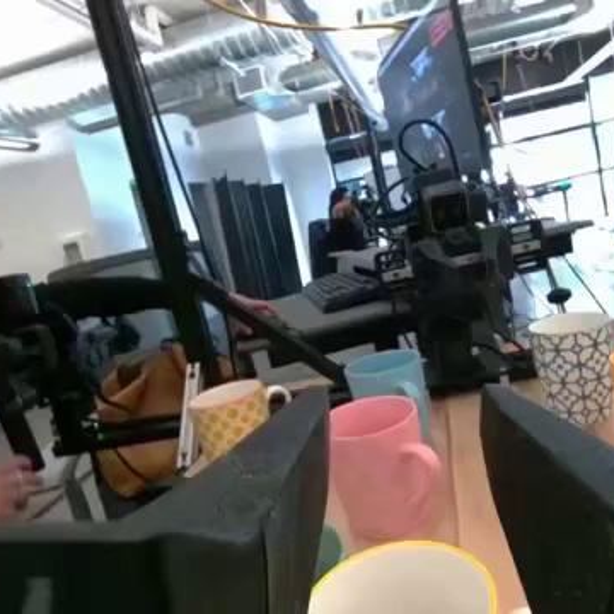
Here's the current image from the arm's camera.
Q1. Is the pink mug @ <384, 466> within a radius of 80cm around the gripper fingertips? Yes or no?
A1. Yes.

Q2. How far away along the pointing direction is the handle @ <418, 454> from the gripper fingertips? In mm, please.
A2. 269mm.

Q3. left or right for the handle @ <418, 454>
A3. Right.

